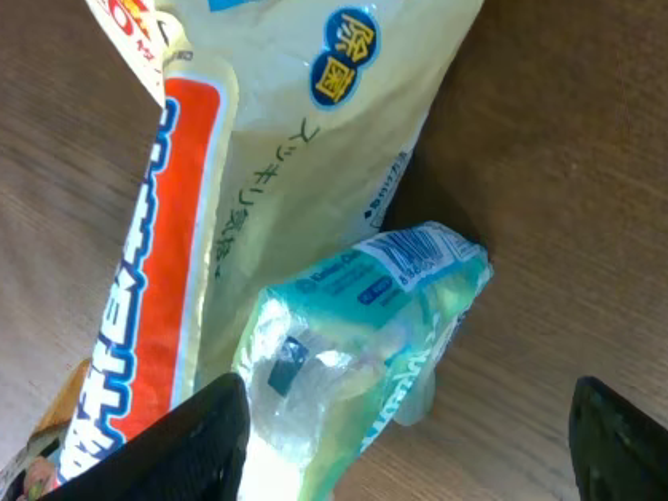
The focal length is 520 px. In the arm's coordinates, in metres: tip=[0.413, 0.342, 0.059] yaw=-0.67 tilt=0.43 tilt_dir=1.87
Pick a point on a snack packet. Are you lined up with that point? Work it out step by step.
Snack packet: pixel (286, 29)
Spot straight below the gripper: (433, 362)
Error right in the picture ≈ -0.028 m
Error up in the picture ≈ 0.067 m
Picture right, in the arm's axes = (cos(yaw), sin(yaw)) = (cos(-0.67), sin(-0.67)) = (0.784, -0.621)
Picture up, in the arm's axes = (-sin(yaw), cos(yaw)) = (0.621, 0.784)
Move = error right · picture right + error up · picture up = -0.028 · (0.784, -0.621) + 0.067 · (0.621, 0.784) = (0.020, 0.070) m
Goal = tip + move = (0.413, 0.342) + (0.020, 0.070) = (0.433, 0.412) m
Distance to move = √(0.020² + 0.070²) = 0.073 m
Lined up (within 0.02 m)? 0.073 ≥ 0.02, so no
